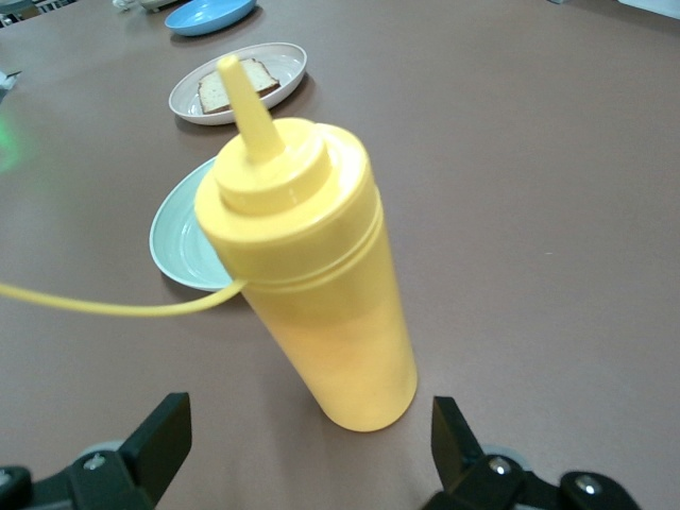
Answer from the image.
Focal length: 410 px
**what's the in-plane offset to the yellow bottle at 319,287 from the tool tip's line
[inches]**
right: 0.1 inches, up: 2.1 inches

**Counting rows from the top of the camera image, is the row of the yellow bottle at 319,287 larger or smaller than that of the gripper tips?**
smaller

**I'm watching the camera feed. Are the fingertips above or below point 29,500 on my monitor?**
above

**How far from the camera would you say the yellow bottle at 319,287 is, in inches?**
5.3 inches

